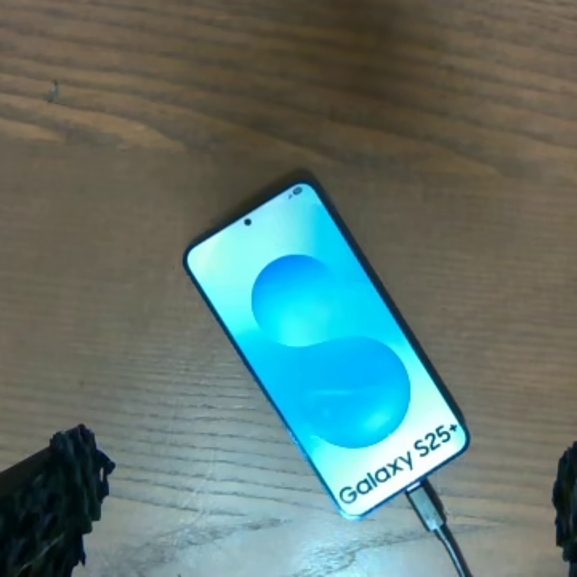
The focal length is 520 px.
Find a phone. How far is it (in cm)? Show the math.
Location: (287, 282)
Edges: (242, 209), (414, 484)
Size in pixels = √((414 − 242)² + (484 − 209)²) = 324 px
Physical size ≈ 15.7 cm
Depth = focal length × physical size / size in pixels = 520 × 15.7 / 324 = 25.2 cm
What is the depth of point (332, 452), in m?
0.252
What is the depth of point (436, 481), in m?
0.264
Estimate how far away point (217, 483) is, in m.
0.257
